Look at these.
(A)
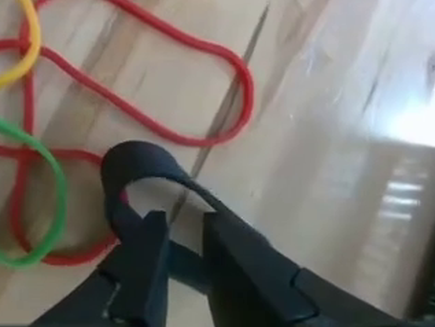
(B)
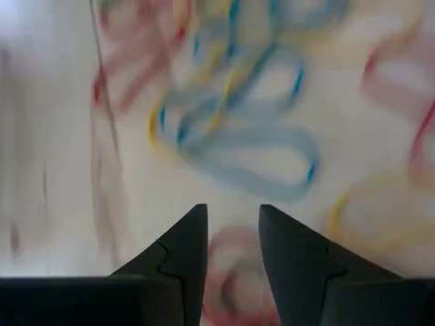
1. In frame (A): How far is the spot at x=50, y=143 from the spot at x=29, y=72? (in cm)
1.9 centimetres
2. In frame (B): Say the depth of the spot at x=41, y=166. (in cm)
18.3 centimetres
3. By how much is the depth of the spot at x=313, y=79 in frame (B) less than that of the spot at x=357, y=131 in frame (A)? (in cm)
3.2 centimetres
